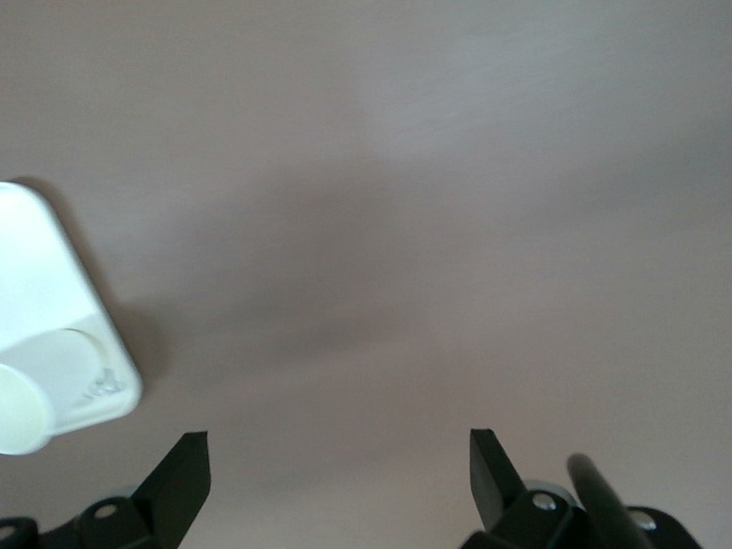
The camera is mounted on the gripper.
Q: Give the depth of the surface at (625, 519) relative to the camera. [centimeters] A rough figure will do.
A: 9cm
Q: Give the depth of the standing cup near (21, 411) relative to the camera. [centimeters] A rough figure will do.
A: 31cm
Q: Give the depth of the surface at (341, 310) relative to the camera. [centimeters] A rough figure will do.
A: 38cm
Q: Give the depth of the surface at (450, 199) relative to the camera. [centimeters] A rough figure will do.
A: 35cm
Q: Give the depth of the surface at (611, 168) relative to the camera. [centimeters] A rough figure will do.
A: 34cm
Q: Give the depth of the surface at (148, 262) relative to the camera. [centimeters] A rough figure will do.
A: 37cm
